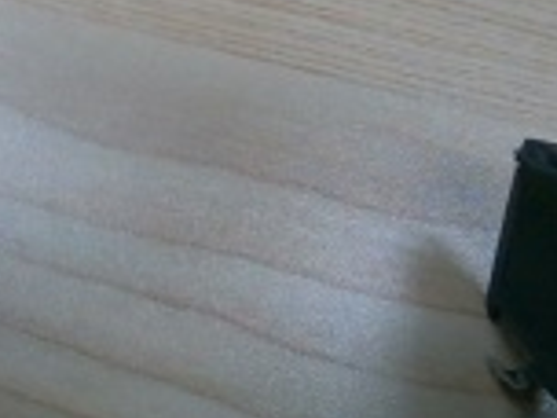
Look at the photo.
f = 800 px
<question>For this image, determine the depth of the point at (364, 313).</question>
<answer>10.7 cm</answer>
<question>What's the distance from my viewpoint to the point at (313, 221)?</question>
<answer>11.1 cm</answer>
<question>State how much farther from the camera the point at (408, 89) is than the point at (60, 229).</question>
<answer>2.0 cm</answer>
<question>Give me the range from the camera to the point at (478, 163).</question>
<answer>12.0 cm</answer>
